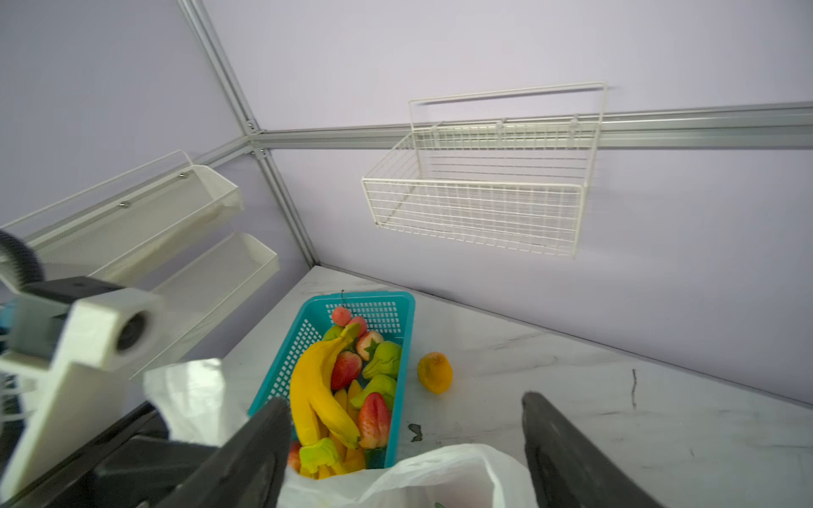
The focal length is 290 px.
(1) Which is nearest the camera out of the orange located at (433, 365) and the teal basket located at (385, 309)? Tell me briefly.
Solution: Going with the orange.
(2) Please give distance of the teal basket located at (385, 309) from the orange located at (433, 365). Tell me briefly.
Solution: Roughly 16.8 centimetres in a straight line.
(3) How wide is the orange located at (433, 365) where the fingers would close on it? Tell me briefly.
Solution: 6.2 centimetres, roughly.
